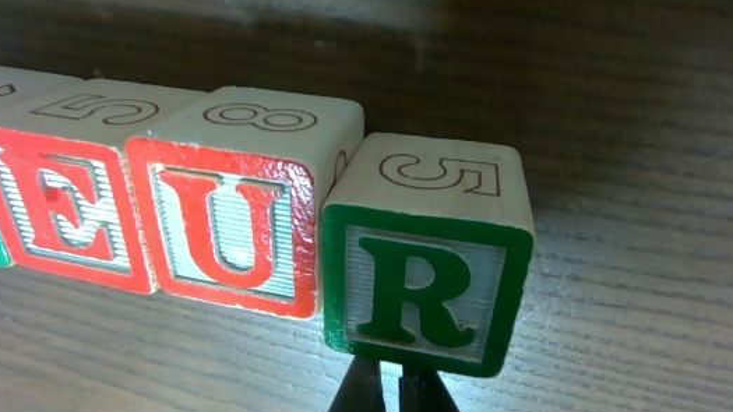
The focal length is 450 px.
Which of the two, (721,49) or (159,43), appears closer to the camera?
(721,49)

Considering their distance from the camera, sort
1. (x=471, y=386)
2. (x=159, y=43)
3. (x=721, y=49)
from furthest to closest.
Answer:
(x=471, y=386) → (x=159, y=43) → (x=721, y=49)

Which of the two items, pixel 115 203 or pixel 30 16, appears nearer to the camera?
pixel 115 203

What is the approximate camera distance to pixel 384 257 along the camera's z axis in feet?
0.214

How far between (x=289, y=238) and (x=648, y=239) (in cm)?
7.0

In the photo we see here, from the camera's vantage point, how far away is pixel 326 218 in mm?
66

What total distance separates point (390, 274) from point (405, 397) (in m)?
0.020

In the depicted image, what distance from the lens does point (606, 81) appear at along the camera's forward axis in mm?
76

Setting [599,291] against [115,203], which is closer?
[115,203]

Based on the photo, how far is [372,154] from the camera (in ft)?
0.262

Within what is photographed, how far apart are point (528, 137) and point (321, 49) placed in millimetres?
42

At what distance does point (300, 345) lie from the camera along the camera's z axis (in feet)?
0.409

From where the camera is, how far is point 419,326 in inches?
2.74

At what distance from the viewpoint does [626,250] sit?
9.0 centimetres

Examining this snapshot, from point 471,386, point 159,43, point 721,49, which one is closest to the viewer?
point 721,49

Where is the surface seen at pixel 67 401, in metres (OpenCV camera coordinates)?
(-0.110, 0.072, 0.167)

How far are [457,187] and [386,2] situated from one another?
1.40 inches

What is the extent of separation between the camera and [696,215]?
0.275 feet

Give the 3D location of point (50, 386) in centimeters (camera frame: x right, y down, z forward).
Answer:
(-11.4, 6.5, 16.4)

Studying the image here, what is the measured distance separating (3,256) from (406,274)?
3.04 inches

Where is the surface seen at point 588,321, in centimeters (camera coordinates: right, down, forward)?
(5.0, 2.6, 10.0)

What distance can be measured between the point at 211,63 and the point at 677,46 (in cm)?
8.3

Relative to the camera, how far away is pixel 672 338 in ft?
0.321
